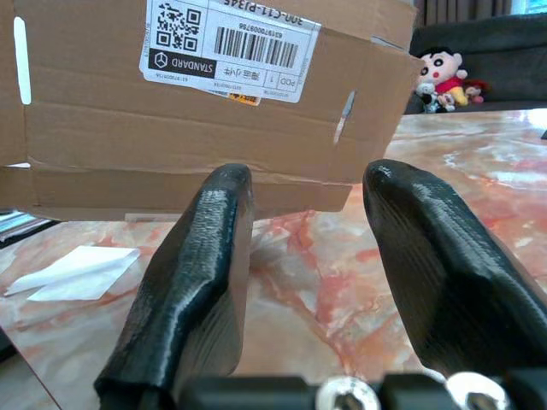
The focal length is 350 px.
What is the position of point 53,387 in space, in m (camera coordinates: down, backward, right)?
(0.138, -0.256, -0.155)

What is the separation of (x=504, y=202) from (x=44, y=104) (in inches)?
17.32

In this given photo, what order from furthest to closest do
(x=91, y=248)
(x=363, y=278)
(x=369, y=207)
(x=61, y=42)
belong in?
(x=91, y=248) > (x=363, y=278) > (x=61, y=42) > (x=369, y=207)

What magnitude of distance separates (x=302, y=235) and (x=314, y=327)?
0.143 meters

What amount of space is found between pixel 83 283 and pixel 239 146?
277 mm

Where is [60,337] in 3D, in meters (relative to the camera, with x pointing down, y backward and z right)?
(0.122, -0.308, -0.181)

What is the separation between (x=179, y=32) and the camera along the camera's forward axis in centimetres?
18.3

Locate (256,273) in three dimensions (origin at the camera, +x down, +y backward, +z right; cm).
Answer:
(7.3, -34.2, -0.9)

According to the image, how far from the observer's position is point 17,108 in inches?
7.17

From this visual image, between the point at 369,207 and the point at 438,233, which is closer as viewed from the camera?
the point at 438,233

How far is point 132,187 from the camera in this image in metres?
0.223

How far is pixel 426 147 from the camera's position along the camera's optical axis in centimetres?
62.2

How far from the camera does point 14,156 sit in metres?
0.194

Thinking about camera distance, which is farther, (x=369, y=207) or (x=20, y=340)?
(x=20, y=340)

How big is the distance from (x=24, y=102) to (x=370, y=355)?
0.253m

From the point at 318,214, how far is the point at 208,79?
0.269 meters

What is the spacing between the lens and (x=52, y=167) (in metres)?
0.203

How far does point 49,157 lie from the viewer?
199 mm

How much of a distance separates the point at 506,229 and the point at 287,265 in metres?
0.218

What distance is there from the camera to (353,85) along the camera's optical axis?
9.25 inches

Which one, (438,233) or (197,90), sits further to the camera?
(197,90)

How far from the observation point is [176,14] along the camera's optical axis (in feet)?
0.581

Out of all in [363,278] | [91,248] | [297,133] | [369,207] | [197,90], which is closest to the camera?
[369,207]
